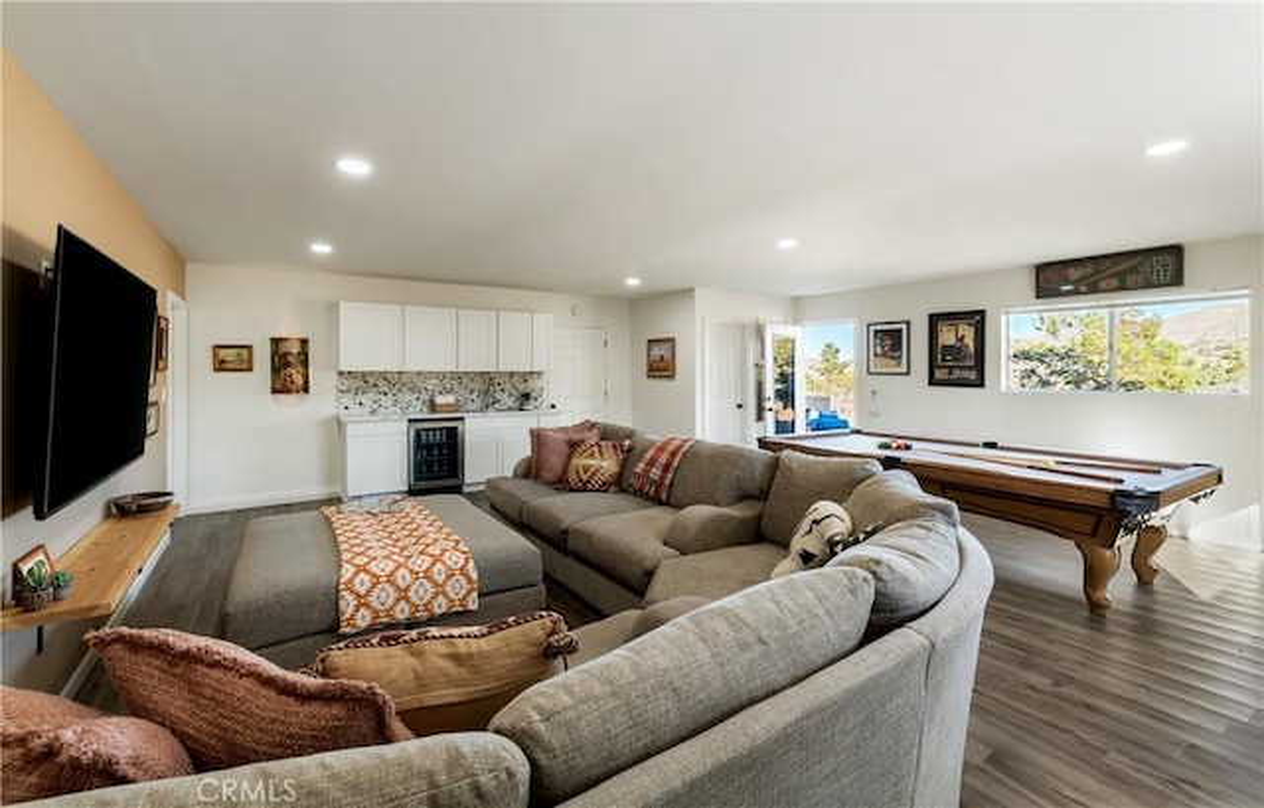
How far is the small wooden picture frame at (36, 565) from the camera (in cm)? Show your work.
Edge pixels: (40, 543), (40, 587)
True span ≈ 14.2 cm
Apparent span = 587 - 543 = 44 px
Focal length ≈ 580 px
Distance = focal length · true span / apparent span = 580 · 14.2 / 44 = 187.2 cm
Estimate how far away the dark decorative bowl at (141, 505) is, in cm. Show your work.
Edge pixels: (108, 507), (174, 499)
True span ≈ 34.8 cm
Apparent span = √((174 - 108)² + (507 - 499)²) = 66 px
Distance = focal length · true span / apparent span = 580 · 34.8 / 66 = 305.8 cm
